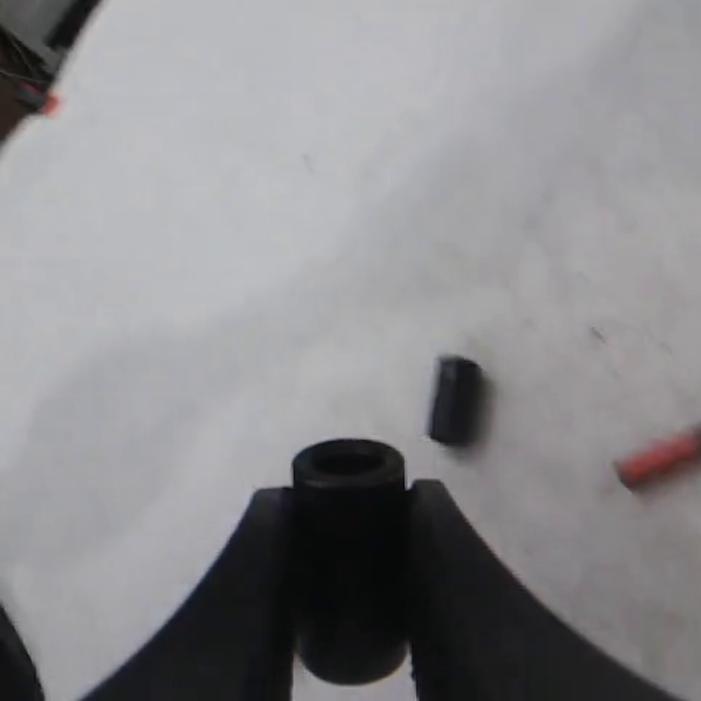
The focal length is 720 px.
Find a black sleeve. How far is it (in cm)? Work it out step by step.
Pixel: (348, 548)
Edge pixels: (300, 563), (406, 559)
Size in the image = sqrt((406 - 300)**2 + (563 - 559)**2) = 106 px
True size ~ 1.6 cm
Depth = focal length * true size / size in the image = 720 * 1.6 / 106 = 10.9 cm
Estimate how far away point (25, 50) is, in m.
2.63
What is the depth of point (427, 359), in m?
0.32
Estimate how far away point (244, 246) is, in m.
0.42
